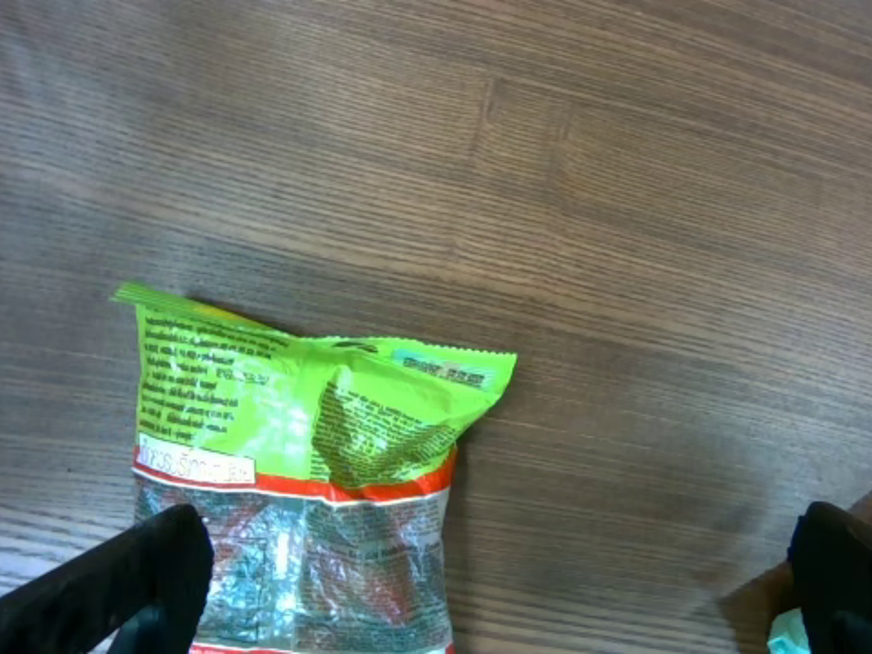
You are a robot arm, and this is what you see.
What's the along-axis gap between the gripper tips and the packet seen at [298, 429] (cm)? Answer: 10.3
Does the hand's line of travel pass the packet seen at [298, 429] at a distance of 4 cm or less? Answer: No.
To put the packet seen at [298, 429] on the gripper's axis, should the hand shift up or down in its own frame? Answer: down
